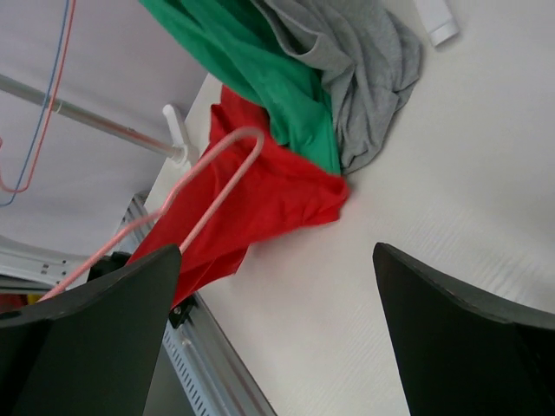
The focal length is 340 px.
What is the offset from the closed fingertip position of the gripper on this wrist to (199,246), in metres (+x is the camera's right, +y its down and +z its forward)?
(-0.094, 0.023, 0.255)

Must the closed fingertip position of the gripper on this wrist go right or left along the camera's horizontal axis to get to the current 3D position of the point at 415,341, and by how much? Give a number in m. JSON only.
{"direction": "right", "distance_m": 0.045}

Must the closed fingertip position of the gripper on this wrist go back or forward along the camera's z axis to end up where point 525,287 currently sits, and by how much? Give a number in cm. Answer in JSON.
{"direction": "forward", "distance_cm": 14.4}

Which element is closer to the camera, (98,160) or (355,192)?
(355,192)

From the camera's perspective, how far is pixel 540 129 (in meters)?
0.313

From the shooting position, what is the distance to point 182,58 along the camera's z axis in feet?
2.562

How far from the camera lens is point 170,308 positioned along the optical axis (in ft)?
0.461

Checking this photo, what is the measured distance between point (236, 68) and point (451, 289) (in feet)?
1.149

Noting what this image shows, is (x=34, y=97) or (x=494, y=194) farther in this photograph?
(x=34, y=97)

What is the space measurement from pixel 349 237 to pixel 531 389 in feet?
1.193

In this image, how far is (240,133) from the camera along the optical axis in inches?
17.35

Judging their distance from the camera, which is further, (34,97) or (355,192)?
(34,97)

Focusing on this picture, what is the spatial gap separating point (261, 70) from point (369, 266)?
25.6cm

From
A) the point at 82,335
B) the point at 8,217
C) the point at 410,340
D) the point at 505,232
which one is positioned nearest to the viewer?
the point at 82,335

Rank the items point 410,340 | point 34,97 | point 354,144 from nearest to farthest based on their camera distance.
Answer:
point 410,340 < point 354,144 < point 34,97

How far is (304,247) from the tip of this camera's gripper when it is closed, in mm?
320

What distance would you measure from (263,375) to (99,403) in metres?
0.416

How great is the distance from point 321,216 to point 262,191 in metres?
0.083

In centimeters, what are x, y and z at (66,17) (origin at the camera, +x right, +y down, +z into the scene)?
(-39.9, -36.6, 63.0)

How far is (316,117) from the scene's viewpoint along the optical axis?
42.9 cm

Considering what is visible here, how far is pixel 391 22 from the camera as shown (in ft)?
1.321

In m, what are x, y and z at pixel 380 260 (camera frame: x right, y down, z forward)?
(0.044, 0.021, 0.145)

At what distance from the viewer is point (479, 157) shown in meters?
0.343

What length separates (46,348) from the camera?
0.066 meters

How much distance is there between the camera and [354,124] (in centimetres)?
41.6

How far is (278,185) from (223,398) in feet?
1.073

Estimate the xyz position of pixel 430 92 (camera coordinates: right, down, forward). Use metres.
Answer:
(0.179, -0.141, 0.395)
